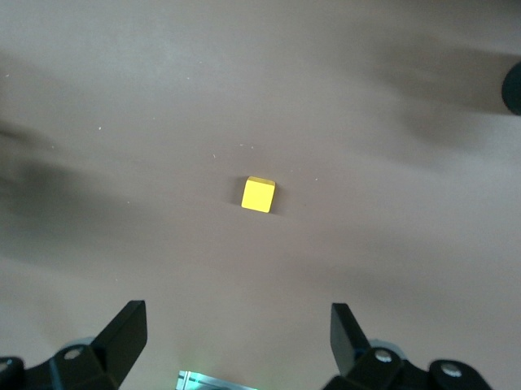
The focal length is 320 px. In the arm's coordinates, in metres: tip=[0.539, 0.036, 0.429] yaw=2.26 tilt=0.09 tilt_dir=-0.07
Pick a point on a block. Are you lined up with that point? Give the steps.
Block: pixel (259, 190)
Where the gripper would land: (268, 190)
Error right in the image ~ -0.015 m
Error up in the image ~ -0.001 m
Image right, in the arm's axes = (cos(yaw), sin(yaw)) = (cos(2.26), sin(2.26)) = (-0.636, 0.772)
Image up, in the arm's axes = (-sin(yaw), cos(yaw)) = (-0.772, -0.636)
Move = error right * image right + error up * image up = -0.015 * (-0.636, 0.772) + (-0.001) * (-0.772, -0.636) = (0.010, -0.011) m
New position = tip + move = (0.539, 0.036) + (0.010, -0.011) = (0.549, 0.025) m
Distance to move = sqrt(0.010**2 + (-0.011)**2) = 0.015 m
Lined up (within 0.02 m)? 0.015 < 0.02, so yes
